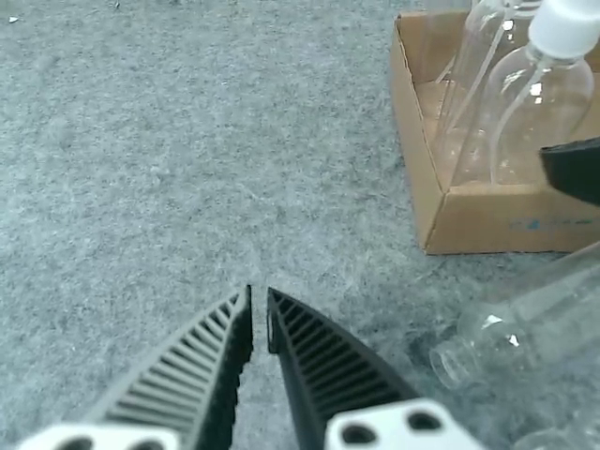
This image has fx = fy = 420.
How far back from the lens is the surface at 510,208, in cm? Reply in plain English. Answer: By my estimate, the surface at 510,208 is 19.9 cm from the camera.
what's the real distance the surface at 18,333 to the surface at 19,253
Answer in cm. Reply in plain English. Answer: The vector from the surface at 18,333 to the surface at 19,253 has a length of 5.3 cm.
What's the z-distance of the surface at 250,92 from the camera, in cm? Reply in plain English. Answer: Relative to the camera, the surface at 250,92 sits at a depth of 31.8 cm.
